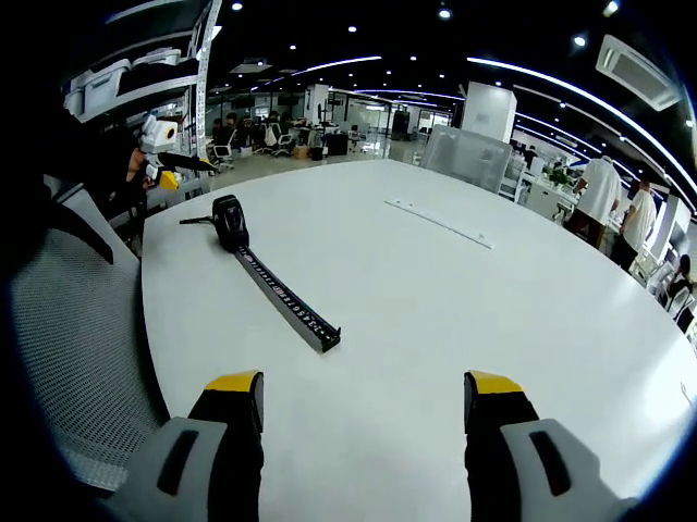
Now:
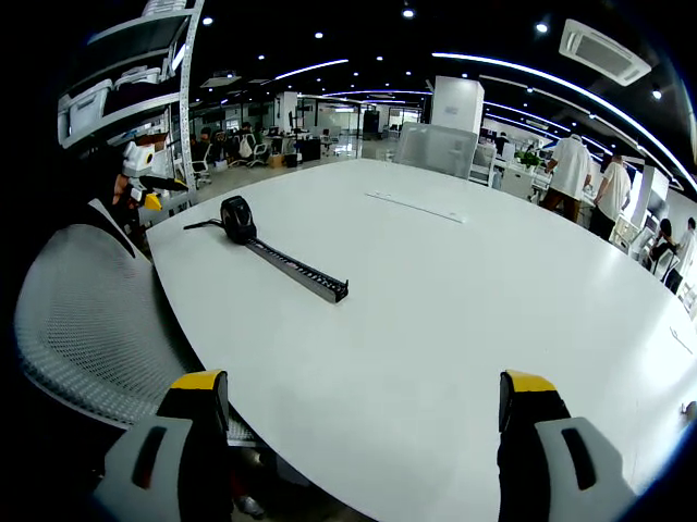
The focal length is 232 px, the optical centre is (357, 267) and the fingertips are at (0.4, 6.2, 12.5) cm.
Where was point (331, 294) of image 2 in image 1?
[318, 342]
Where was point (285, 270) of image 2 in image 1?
[270, 296]
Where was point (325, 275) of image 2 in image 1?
[314, 313]
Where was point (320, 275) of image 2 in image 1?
[309, 312]
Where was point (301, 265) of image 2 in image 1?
[288, 293]
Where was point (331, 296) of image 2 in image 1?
[318, 344]
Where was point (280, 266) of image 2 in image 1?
[265, 290]
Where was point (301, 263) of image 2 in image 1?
[289, 290]
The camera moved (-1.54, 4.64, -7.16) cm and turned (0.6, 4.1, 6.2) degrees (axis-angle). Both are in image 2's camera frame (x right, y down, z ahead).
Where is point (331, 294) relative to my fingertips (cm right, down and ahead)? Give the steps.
Match in image 1: (318, 342)
Lens distortion: small
Without the rotation = (318, 342) rotated by (-0.6, -4.1, -6.2) degrees = (309, 350)
Shift in y = 350 − 294 = 56 px
Pixels from centre = 350 − 267 = 83 px
Depth = (focal length × move down − pixels from centre × move ahead) / shift = (232 × 4.64 − 83 × (-7.16)) / 56 = (1076.48 − (-594.28)) / 56 = 1670.76 / 56 = 29.8 cm
Right of the camera = (x − centre x) × depth / focal length = (331 − 357) × 29.8 / 232 = -3.3 cm
Down from the camera = (y − centre y) × depth / focal length = (294 − 267) × 29.8 / 232 = 3.5 cm
From the fingertips = (right, down, depth) − fingertips = (-3.3, 3.5, 29.8) − (0.4, 6.2, 12.5) = (-3.7, -2.7, 17.3) cm
Is that point where the fingertips would close? no
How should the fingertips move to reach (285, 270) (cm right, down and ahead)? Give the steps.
Match in image 1: (270, 296)
Lens distortion: small
Without the rotation = (270, 296) rotated by (-0.6, -4.1, -6.2) degrees = (254, 310)
Shift in y = 310 − 270 = 40 px
Pixels from centre = 310 − 267 = 43 px
Depth = (focal length × move down − pixels from centre × move ahead) / shift = (232 × 4.64 − 43 × (-7.16)) / 40 = (1076.48 − (-307.88)) / 40 = 1384.36 / 40 = 34.6 cm
Right of the camera ≈ -11.0 cm
Down from the camera ≈ 0.4 cm
From the fingertips = (right, down, depth) − fingertips = (-11.0, 0.4, 34.6) − (0.4, 6.2, 12.5) = (-11.4, -5.8, 22.1) cm
Is that point where the fingertips would close? no
